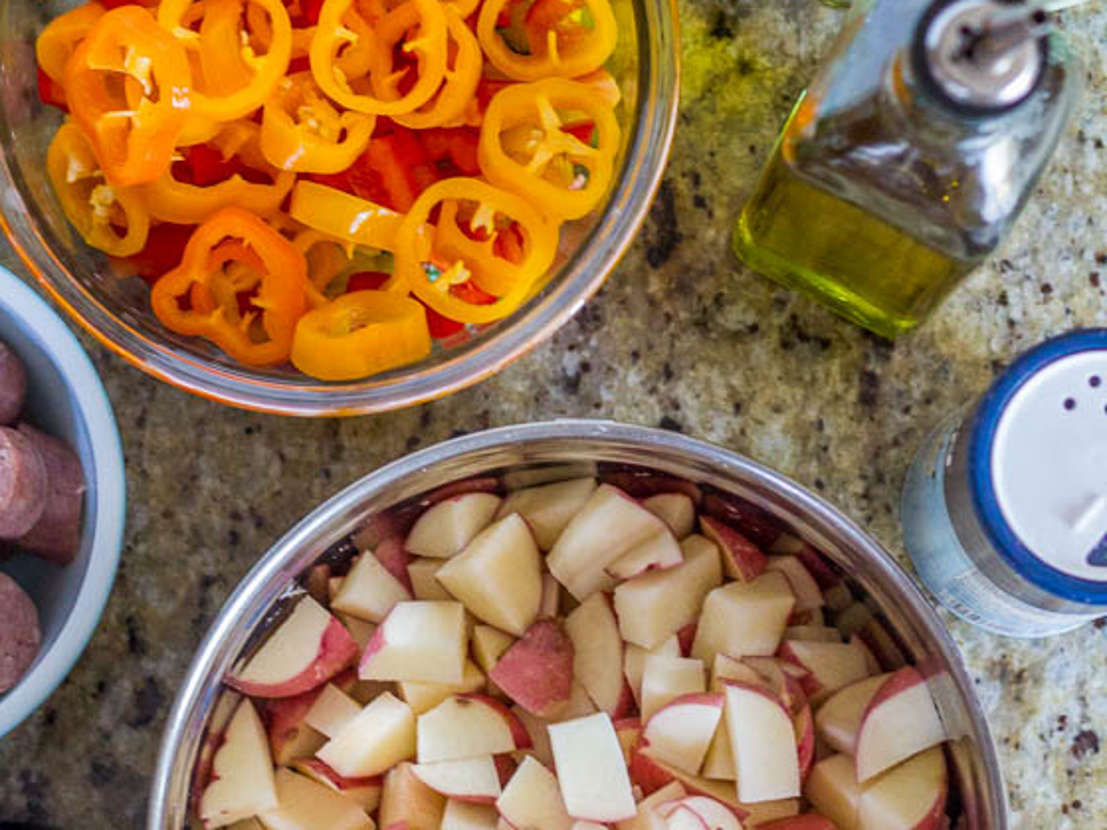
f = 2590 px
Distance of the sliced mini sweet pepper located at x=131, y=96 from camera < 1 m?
Yes

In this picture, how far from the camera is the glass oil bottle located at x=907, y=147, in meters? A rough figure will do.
It's roughly 0.61 m from the lens.

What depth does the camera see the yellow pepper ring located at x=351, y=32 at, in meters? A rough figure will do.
Around 0.64 m.

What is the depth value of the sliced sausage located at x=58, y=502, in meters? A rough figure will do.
That's 0.65 m.

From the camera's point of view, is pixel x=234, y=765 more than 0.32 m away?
Yes

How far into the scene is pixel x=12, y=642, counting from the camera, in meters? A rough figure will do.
Depth: 0.64 m.

